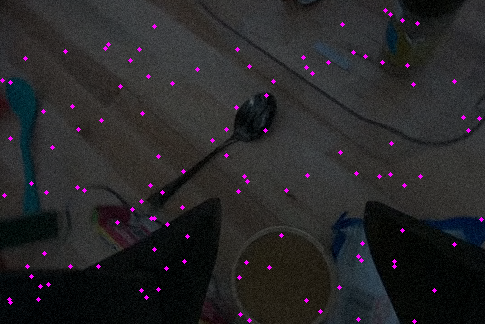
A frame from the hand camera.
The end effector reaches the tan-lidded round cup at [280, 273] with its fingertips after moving 0.3 centimetres to the left, 6.0 centimetres down and 3.6 centimetres forward.
